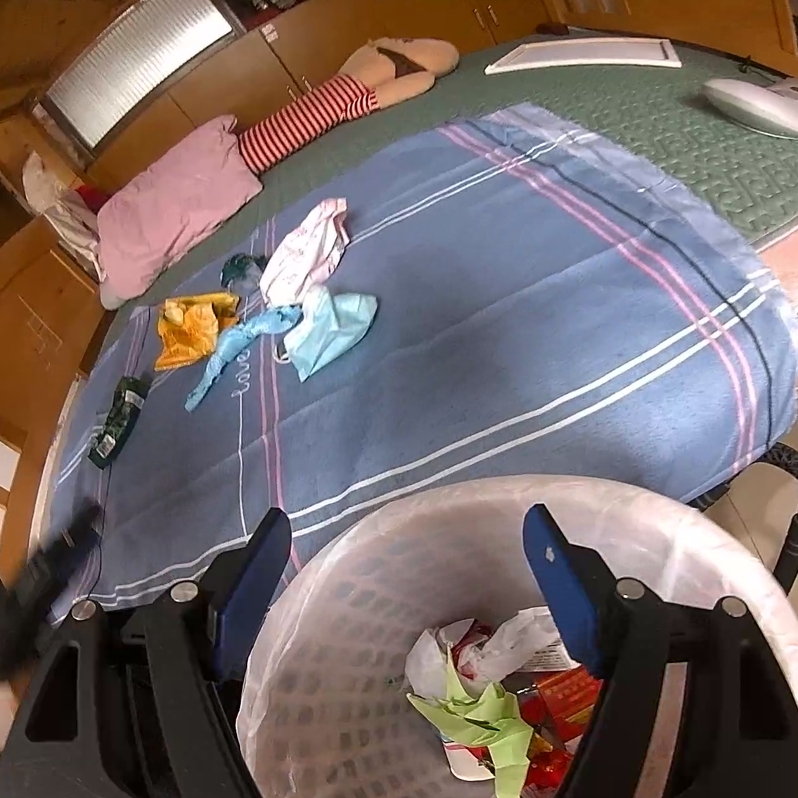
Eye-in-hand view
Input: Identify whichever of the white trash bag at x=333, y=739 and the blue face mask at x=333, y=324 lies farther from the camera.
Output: The blue face mask is farther.
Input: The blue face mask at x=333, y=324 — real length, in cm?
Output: around 8.3 centimetres
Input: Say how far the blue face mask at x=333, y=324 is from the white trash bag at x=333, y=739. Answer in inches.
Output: That's roughly 12.3 inches.
